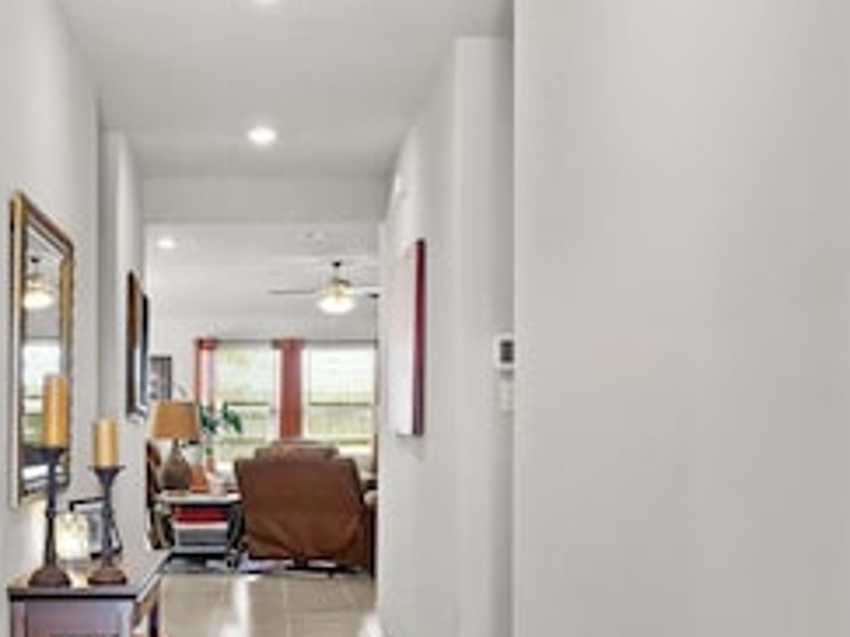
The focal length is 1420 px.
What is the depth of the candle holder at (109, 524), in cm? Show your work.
Edges: (107, 466), (107, 585)
Real size ≈ 34.8 cm
Apparent size = 585 - 466 = 119 px
Depth = focal length × real size / apparent size = 1420 × 34.8 / 119 = 415.3 cm
